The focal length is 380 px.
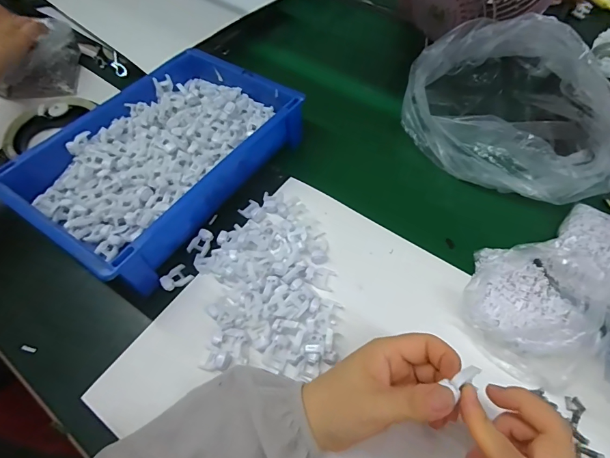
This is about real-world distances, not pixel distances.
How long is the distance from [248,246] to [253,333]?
9.2 centimetres

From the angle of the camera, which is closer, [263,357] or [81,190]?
[263,357]

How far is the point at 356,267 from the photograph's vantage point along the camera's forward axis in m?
0.401

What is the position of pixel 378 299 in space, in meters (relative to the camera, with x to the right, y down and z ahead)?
(0.077, 0.073, 0.391)

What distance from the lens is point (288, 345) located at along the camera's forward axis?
0.361 meters

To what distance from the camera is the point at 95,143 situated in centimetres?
46.1

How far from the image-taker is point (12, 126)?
520 millimetres

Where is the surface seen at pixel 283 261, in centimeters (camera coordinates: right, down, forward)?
(-2.1, 3.3, 39.2)

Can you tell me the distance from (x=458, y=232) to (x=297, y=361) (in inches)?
9.64

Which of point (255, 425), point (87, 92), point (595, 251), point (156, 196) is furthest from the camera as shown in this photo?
point (87, 92)

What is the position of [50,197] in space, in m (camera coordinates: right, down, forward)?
(-0.283, -0.035, 0.443)

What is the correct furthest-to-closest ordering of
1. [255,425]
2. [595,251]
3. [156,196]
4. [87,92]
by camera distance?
[87,92] > [156,196] > [595,251] > [255,425]

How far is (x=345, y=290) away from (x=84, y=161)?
334 millimetres

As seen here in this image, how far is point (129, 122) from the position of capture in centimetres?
48.4

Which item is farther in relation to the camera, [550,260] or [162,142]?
[162,142]

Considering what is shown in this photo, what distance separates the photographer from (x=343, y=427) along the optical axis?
0.254 metres

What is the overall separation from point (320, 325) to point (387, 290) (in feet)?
0.270

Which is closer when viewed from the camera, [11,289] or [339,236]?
[339,236]

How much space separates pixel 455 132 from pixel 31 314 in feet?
1.816

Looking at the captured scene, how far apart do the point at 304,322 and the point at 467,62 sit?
0.370 m

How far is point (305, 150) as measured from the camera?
508 mm

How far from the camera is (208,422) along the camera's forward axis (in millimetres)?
290

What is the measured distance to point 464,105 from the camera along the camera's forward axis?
501mm
